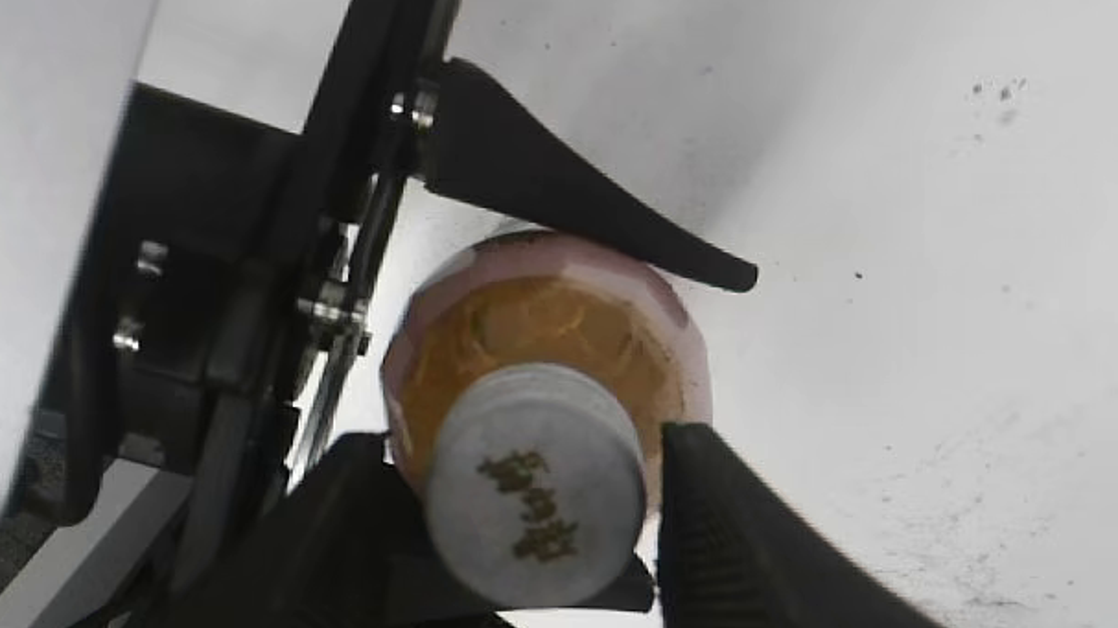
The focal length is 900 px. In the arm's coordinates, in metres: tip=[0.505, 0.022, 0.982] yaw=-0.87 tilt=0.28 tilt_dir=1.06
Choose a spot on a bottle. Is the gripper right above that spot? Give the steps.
Bottle: at (511, 350)
Spot straight below the gripper: (524, 495)
Error right in the picture: about -0.005 m
Error up in the picture: about 0.014 m
Picture right, in the arm's axes = (cos(yaw), sin(yaw)) = (cos(-0.87), sin(-0.87)) = (0.645, -0.764)
Picture up, in the arm's axes = (-sin(yaw), cos(yaw)) = (0.764, 0.645)
Move = error right * picture right + error up * picture up = -0.005 * (0.645, -0.764) + 0.014 * (0.764, 0.645) = (0.007, 0.013) m
Goal = tip + move = (0.505, 0.022) + (0.007, 0.013) = (0.512, 0.035) m
Distance to move = sqrt(0.007^2 + 0.013^2) = 0.015 m
Lined up (within 0.02 m)? 0.015 < 0.02, so yes
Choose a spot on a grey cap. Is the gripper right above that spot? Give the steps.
Grey cap: at (535, 483)
Spot straight below the gripper: (524, 495)
Error right in the picture: about 0.001 m
Error up in the picture: about 0.006 m
Picture right, in the arm's axes = (cos(yaw), sin(yaw)) = (cos(-0.87), sin(-0.87)) = (0.645, -0.764)
Picture up, in the arm's axes = (-sin(yaw), cos(yaw)) = (0.764, 0.645)
Move = error right * picture right + error up * picture up = 0.001 * (0.645, -0.764) + 0.006 * (0.764, 0.645) = (0.005, 0.003) m
Goal = tip + move = (0.505, 0.022) + (0.005, 0.003) = (0.510, 0.025) m
Distance to move = sqrt(0.005^2 + 0.003^2) = 0.006 m
Lined up (within 0.02 m)? 0.006 < 0.02, so yes
